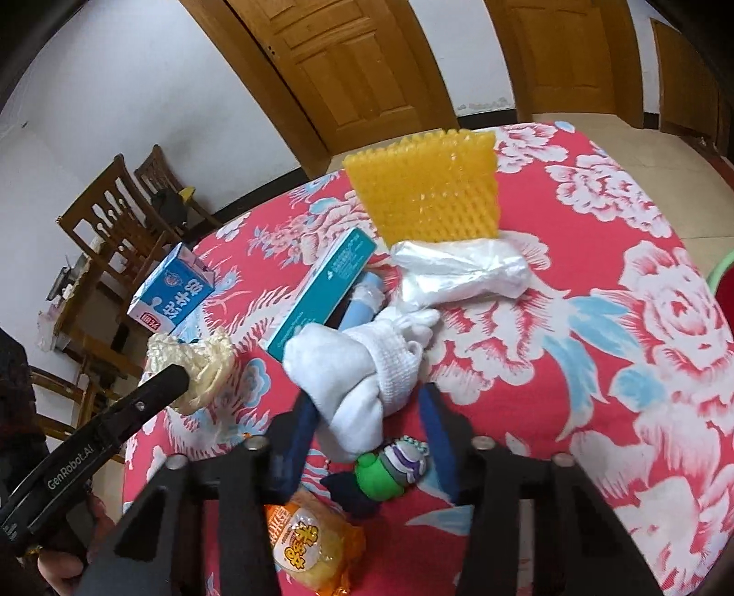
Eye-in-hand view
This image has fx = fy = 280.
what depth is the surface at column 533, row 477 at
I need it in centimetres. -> 6.2cm
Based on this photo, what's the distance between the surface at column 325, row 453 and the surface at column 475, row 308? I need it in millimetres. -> 106mm
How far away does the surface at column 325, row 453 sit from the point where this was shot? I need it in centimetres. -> 11.0cm
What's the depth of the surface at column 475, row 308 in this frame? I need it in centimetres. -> 14.6cm
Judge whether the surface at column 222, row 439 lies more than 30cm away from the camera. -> No
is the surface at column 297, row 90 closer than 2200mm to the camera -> Yes
